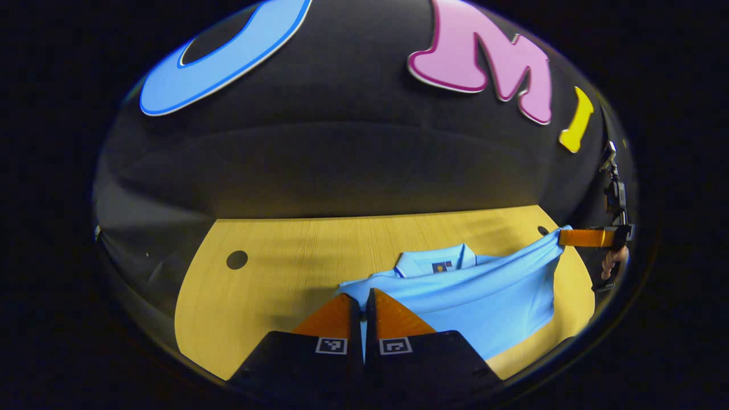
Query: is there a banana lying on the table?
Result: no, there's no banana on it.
Query: Measure the straight-line distance from the surface at (248, 123) to the light-blue shirt seen at (472, 296).
Result: 40.9 centimeters.
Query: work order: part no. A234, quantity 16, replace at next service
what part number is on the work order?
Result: the part number is A234.
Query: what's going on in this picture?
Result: a gripper with orange fingers is over a light blue collared shirt on a wood-look surface, with another orange-tipped gripper at the right and big colorful letters on a black backdrop.
Query: is the wooden table seen at (273, 273) closer than 40 centimeters to the camera
Result: Yes.
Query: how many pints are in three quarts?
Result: six pints
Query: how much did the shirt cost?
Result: can't tell from the photo
